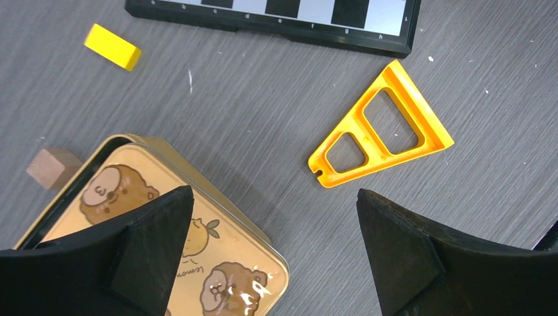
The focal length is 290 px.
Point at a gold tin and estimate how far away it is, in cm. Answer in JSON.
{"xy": [224, 263], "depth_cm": 23.4}
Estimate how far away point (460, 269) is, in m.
0.066
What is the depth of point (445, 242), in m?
0.076
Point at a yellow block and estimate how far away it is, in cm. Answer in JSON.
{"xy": [113, 47], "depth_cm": 28.6}
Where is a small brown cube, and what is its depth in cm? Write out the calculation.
Location: (51, 168)
Endpoints: (39, 183), (67, 149)
Apparent span = √((67 − 39)² + (183 − 149)²) = 44 px
True span ≈ 4.2 cm
Distance from the camera = focal length × true span / apparent span = 290 × 4.2 / 44 = 27.7 cm
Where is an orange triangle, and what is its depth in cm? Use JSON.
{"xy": [381, 128], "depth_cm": 28.1}
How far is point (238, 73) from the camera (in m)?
0.290
